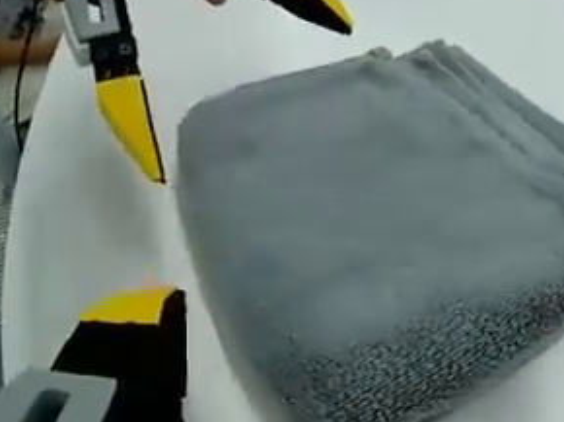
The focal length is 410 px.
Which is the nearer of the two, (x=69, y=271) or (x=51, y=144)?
(x=69, y=271)

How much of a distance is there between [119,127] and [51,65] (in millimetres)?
332

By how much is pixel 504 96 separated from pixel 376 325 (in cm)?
14.0

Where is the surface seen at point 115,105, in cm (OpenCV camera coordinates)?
(-7.6, -4.2, 17.1)

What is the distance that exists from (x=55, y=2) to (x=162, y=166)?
3.511ft

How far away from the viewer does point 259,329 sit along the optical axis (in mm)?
139

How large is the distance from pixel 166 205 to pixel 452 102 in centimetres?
16.6

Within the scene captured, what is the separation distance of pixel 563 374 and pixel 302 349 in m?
0.103

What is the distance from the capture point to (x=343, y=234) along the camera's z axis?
0.502 ft

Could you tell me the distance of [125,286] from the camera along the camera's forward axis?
0.205 metres

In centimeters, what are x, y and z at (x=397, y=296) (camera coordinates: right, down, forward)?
(3.6, 2.9, 12.9)

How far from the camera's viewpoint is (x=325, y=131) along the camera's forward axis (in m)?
0.192

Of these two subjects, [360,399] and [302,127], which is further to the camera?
[302,127]

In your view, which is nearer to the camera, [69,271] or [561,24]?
[69,271]

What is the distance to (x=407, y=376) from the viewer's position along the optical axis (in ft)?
0.370

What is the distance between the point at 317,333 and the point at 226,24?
13.15 inches

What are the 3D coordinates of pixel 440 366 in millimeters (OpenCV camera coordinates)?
(44, 49, 112)

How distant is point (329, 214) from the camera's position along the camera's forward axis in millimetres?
161

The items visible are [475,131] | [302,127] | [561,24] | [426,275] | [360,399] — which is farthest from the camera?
[561,24]

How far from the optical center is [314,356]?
0.124 m

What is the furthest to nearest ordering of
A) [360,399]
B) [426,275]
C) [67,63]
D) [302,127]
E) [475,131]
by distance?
[67,63]
[302,127]
[475,131]
[426,275]
[360,399]

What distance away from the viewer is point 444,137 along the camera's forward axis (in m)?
0.173

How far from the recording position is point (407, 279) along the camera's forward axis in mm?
133
